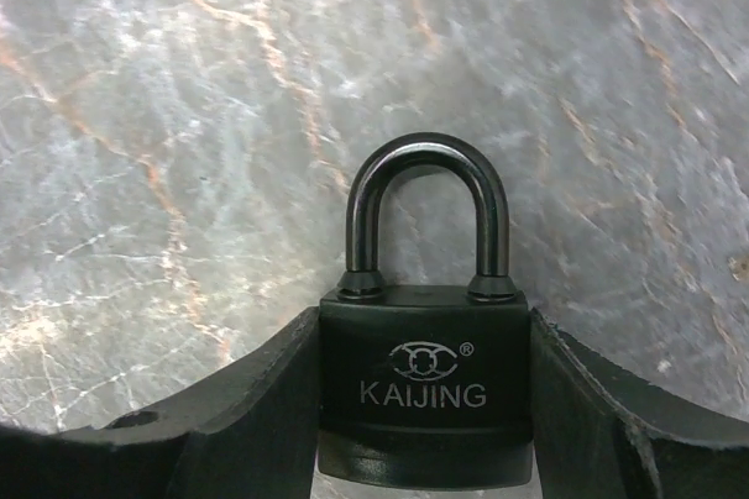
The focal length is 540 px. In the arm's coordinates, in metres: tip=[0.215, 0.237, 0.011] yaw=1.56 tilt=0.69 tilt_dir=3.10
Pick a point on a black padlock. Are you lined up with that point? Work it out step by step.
Black padlock: pixel (425, 345)
Where the gripper would land if lowered vertically: (426, 317)
Error right in the picture ≈ -0.001 m
Error up in the picture ≈ 0.000 m
Picture right, in the arm's axes = (cos(yaw), sin(yaw)) = (cos(1.56), sin(1.56)) = (0.011, 1.000)
Picture up, in the arm's axes = (-sin(yaw), cos(yaw)) = (-1.000, 0.011)
Move = error right · picture right + error up · picture up = -0.001 · (0.011, 1.000) + 0.000 · (-1.000, 0.011) = (0.000, -0.001) m
New position = tip + move = (0.215, 0.237) + (0.000, -0.001) = (0.215, 0.236) m
Length of the move = √(0.000² + (-0.001)²) = 0.001 m
Lined up (within 0.02 m)? 0.001 < 0.02, so yes
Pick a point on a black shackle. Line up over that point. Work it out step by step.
Black shackle: pixel (418, 150)
Where the gripper would land if lowered vertically: (426, 317)
Error right in the picture ≈ -0.002 m
Error up in the picture ≈ 0.046 m
Picture right, in the arm's axes = (cos(yaw), sin(yaw)) = (cos(1.56), sin(1.56)) = (0.011, 1.000)
Picture up, in the arm's axes = (-sin(yaw), cos(yaw)) = (-1.000, 0.011)
Move = error right · picture right + error up · picture up = -0.002 · (0.011, 1.000) + 0.046 · (-1.000, 0.011) = (-0.046, -0.001) m
New position = tip + move = (0.215, 0.237) + (-0.046, -0.001) = (0.169, 0.236) m
Length of the move = √((-0.046)² + (-0.001)²) = 0.046 m
Lined up before moving (within 0.02 m)? 0.046 ≥ 0.02, so no
